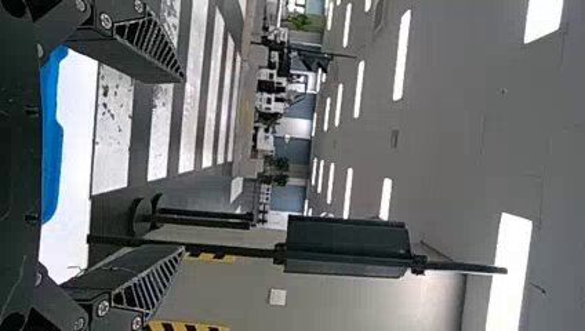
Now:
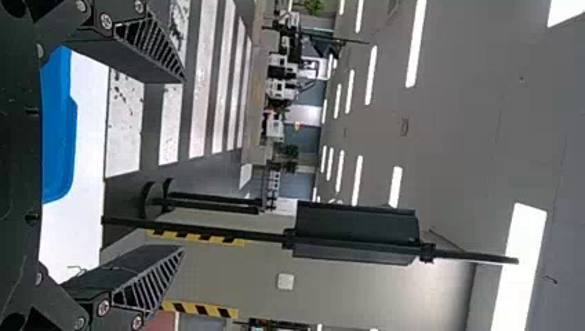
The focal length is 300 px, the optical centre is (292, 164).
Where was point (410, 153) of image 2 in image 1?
[399, 164]
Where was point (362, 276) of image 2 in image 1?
[354, 290]
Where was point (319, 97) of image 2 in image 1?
[308, 110]
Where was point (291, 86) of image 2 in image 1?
[281, 99]
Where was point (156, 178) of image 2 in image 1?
[145, 194]
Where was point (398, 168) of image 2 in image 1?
[388, 180]
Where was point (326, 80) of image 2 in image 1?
[315, 94]
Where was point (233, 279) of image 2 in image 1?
[224, 296]
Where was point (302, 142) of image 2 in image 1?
[293, 155]
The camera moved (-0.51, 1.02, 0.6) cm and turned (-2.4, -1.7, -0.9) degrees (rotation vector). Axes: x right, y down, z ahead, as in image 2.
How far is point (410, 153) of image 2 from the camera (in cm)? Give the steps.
In image 1: (399, 164)
Lens distortion: small
With the camera's turn undone = (399, 164) rotated by (2.4, 1.7, 0.9) degrees = (409, 153)
Disparity in x = 409 - 410 = -1 px, too small to triangulate
Depth ≈ 403.9 cm
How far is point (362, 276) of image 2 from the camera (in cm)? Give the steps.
In image 1: (354, 290)
Lens distortion: small
With the camera's turn undone = (354, 290) rotated by (2.4, 1.7, 0.9) degrees = (360, 277)
Disparity in x = 360 - 362 = -2 px, too small to triangulate
Depth ≈ 241.3 cm
